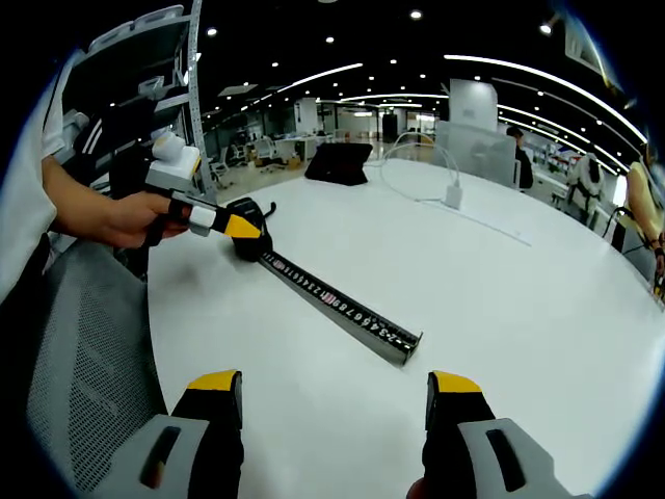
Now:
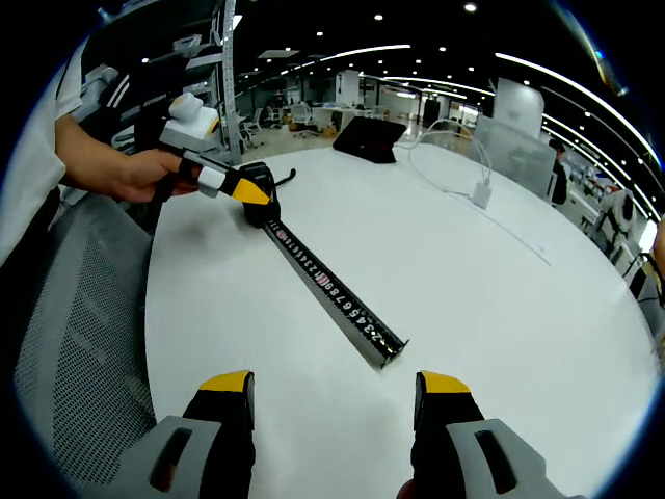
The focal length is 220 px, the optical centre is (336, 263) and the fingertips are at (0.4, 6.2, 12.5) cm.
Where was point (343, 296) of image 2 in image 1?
[352, 309]
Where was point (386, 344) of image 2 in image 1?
[403, 342]
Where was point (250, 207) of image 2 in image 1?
[243, 242]
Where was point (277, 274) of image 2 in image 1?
[281, 301]
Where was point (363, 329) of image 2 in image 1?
[378, 333]
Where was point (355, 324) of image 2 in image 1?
[370, 331]
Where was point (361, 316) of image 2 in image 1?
[373, 323]
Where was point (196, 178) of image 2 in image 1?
[188, 218]
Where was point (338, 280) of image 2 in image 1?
[344, 295]
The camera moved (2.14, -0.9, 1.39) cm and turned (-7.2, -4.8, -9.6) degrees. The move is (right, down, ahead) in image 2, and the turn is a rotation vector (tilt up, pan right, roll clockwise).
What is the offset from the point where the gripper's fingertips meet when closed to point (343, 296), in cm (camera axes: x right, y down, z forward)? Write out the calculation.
Same point in image 1: (352, 309)
Lens distortion: small
Without the rotation = (352, 309) rotated by (7.2, 4.8, 9.6) degrees = (365, 285)
Shift in x = 365 - 343 = 22 px
Pixels from centre = 365 - 336 = 29 px
Depth = (focal length * move right - pixels from centre * move ahead) / shift = (220 * 2.14 - 29 * 1.39) / 22 = (470.8 - 40.31) / 22 = 430.49 / 22 = 19.6 cm
Right of the camera = (x - centre x) * depth / focal length = (343 - 336) * 19.6 / 220 = 0.6 cm
Down from the camera = (y - centre y) * depth / focal length = (296 - 263) * 19.6 / 220 = 2.9 cm
Offset = (right, down, depth) - fingertips = (0.6, 2.9, 19.6) - (0.4, 6.2, 12.5) = (0.2, -3.3, 7.1) cm
Is that point where the fingertips would close? no
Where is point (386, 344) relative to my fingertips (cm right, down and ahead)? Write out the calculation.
Same point in image 1: (403, 342)
Lens distortion: small
Without the rotation = (403, 342) rotated by (7.2, 4.8, 9.6) degrees = (409, 325)
Shift in x = 409 - 386 = 23 px
Pixels from centre = 409 - 336 = 73 px
Depth = (focal length * move right - pixels from centre * move ahead) / shift = (220 * 2.14 - 73 * 1.39) / 23 = (470.8 - 101.47) / 23 = 369.33 / 23 = 16.1 cm
Right of the camera: about 4.0 cm
Down from the camera: about 6.3 cm
Offset = (right, down, depth) - fingertips = (4.0, 6.3, 16.1) - (0.4, 6.2, 12.5) = (3.6, 0.1, 3.6) cm
Is that point where the fingertips would close? no
